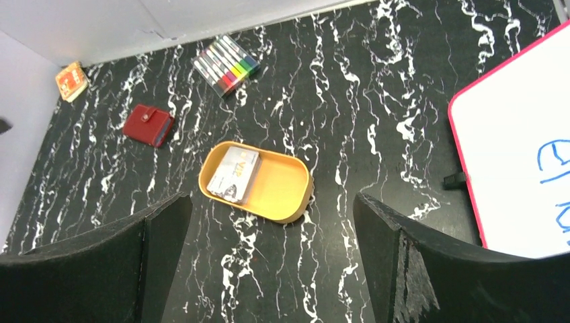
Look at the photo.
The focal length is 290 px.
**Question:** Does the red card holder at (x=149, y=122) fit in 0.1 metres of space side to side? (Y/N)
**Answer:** Y

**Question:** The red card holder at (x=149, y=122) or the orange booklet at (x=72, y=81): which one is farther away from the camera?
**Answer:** the orange booklet

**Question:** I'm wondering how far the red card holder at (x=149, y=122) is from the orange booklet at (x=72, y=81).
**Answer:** 0.356 metres

